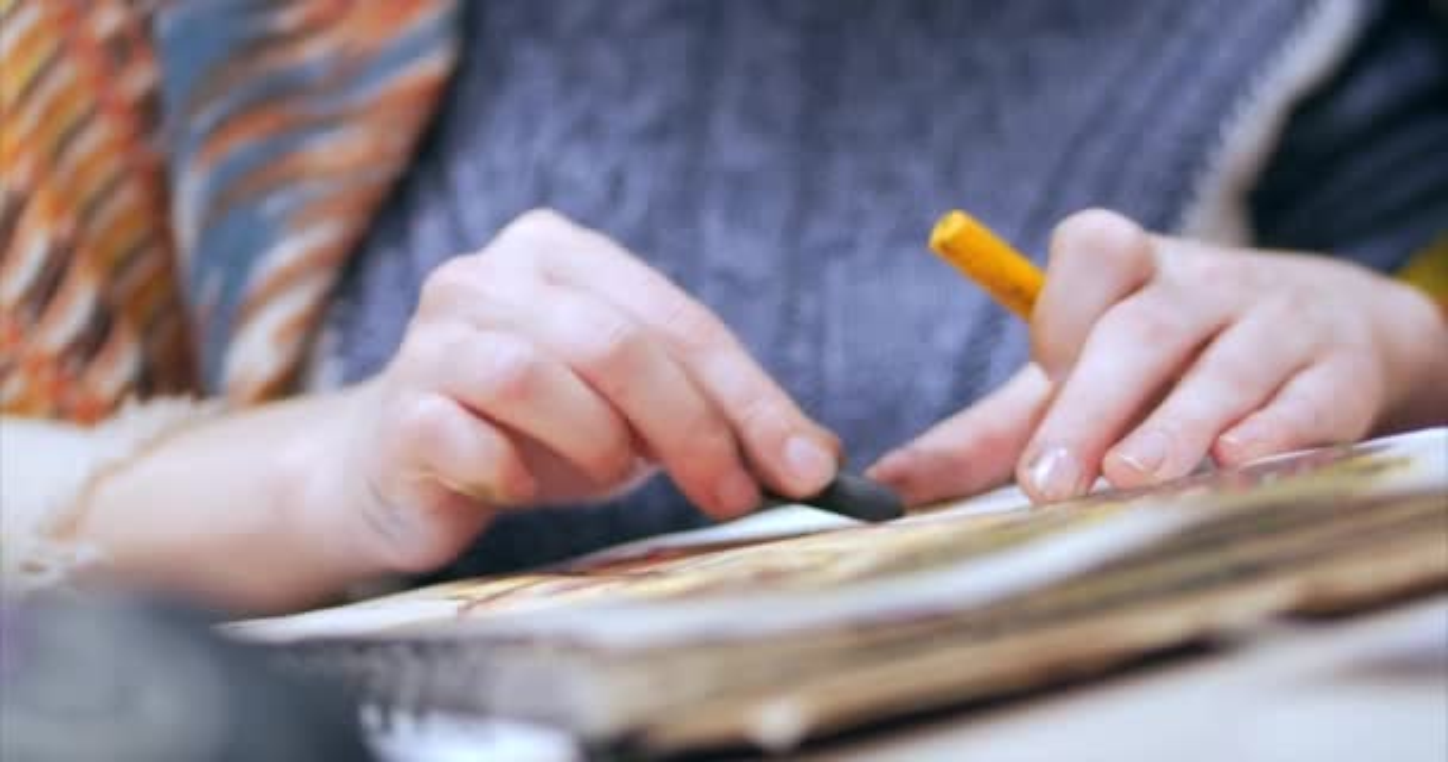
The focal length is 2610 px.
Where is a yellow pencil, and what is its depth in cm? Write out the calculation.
Location: (989, 263)
Endpoints: (937, 222), (1034, 301)
Size in the image = √((1034 − 937)² + (301 − 222)²) = 125 px
Real size ≈ 2.7 cm
Distance from the camera = focal length × real size ÷ size in the image = 2610 × 2.7 ÷ 125 = 56.4 cm
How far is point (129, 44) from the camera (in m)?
0.733
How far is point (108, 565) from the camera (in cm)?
61.3
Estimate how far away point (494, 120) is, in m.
0.750
